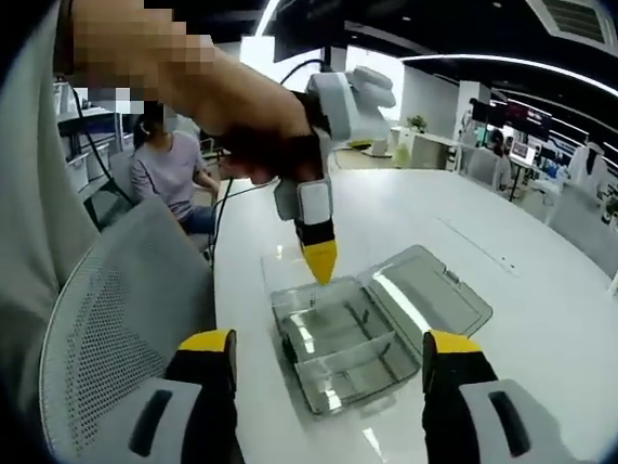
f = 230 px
Prompt: the depth at the fixture located at (x=376, y=331)? Tell me briefly.
Response: Maybe 255 mm.

Prompt: What's the range from the camera to the surface at (x=141, y=269)? Tell me briefly.
Response: Maybe 221 mm.

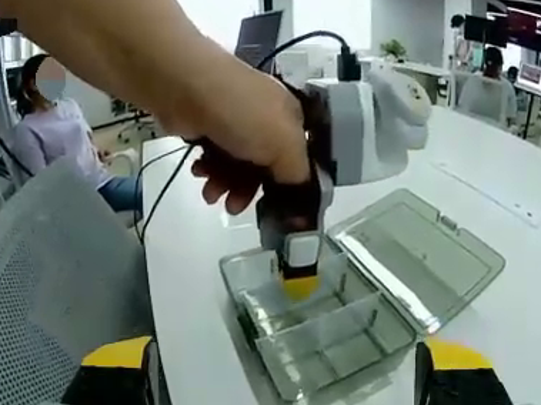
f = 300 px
Prompt: the depth at the open lid located at (x=424, y=247)? Tell me briefly.
Response: Maybe 278 mm.

Prompt: What's the range from the camera to the surface at (x=264, y=141)? Tell me briefly.
Response: Maybe 162 mm.

